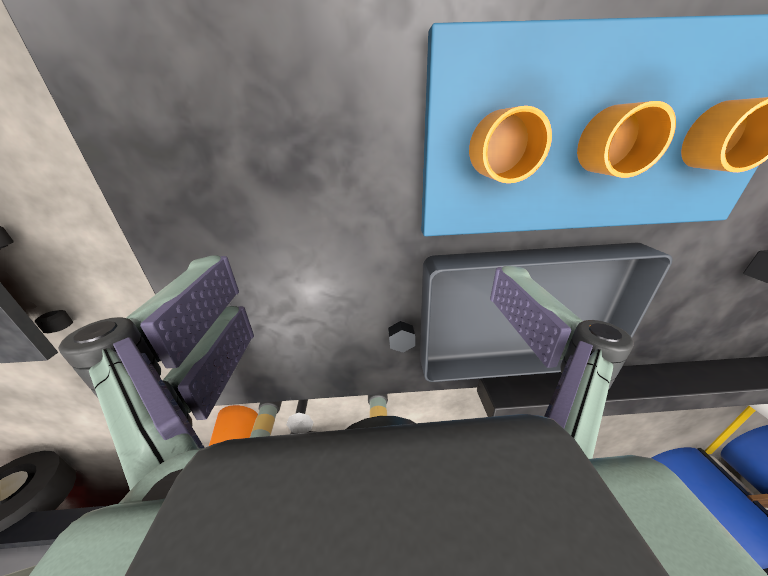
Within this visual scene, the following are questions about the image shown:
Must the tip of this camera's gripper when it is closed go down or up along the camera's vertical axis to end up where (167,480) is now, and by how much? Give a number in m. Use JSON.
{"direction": "down", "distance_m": 0.027}

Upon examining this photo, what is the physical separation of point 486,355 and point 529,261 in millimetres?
138

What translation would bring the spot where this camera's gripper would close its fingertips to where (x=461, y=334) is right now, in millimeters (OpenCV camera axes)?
(95, 52, 181)

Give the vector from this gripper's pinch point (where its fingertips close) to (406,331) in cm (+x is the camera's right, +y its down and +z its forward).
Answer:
(3.0, 4.5, 15.8)

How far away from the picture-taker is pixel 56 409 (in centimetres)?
160.8

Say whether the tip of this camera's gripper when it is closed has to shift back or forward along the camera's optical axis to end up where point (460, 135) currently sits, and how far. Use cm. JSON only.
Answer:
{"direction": "forward", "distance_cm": 7.0}

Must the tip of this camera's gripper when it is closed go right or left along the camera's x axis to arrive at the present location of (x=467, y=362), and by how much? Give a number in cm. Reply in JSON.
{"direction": "right", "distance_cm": 10.5}

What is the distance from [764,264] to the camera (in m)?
0.281

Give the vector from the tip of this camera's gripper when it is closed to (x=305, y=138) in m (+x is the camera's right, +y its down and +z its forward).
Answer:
(-0.053, -0.116, 0.077)

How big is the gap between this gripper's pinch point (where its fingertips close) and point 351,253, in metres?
0.133

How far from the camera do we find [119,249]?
1159mm

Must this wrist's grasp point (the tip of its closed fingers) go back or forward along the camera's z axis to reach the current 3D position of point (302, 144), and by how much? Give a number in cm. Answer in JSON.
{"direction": "forward", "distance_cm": 7.9}

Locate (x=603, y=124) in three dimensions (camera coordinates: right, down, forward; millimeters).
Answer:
(153, -114, 191)

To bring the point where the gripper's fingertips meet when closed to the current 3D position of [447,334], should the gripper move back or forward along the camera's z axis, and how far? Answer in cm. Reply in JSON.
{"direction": "forward", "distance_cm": 18.0}

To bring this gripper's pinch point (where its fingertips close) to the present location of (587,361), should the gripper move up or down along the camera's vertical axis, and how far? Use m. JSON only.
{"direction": "down", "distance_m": 0.020}

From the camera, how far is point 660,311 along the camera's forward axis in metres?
0.319

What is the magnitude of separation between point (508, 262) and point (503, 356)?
0.142m

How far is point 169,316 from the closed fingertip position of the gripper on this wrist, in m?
0.077

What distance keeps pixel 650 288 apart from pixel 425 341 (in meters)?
0.222

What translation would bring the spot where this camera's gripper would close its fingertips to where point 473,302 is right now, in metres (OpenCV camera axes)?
(0.102, 0.014, 0.160)
